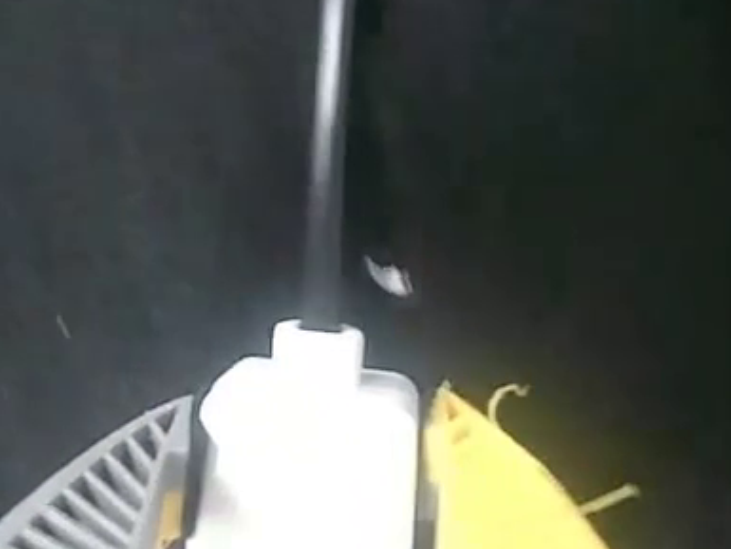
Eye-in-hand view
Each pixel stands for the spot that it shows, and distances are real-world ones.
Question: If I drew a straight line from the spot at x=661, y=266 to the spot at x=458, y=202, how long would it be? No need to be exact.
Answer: That's roughly 3 centimetres.

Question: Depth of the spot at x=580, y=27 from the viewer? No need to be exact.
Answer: Estimated at 11 centimetres.

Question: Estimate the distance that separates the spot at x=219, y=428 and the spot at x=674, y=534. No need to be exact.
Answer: 6 centimetres

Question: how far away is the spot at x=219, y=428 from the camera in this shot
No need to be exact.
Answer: It's roughly 11 centimetres from the lens.

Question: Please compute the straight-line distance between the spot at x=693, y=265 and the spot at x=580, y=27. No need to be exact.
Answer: Approximately 3 centimetres.

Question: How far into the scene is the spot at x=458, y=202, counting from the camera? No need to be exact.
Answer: About 11 centimetres from the camera.

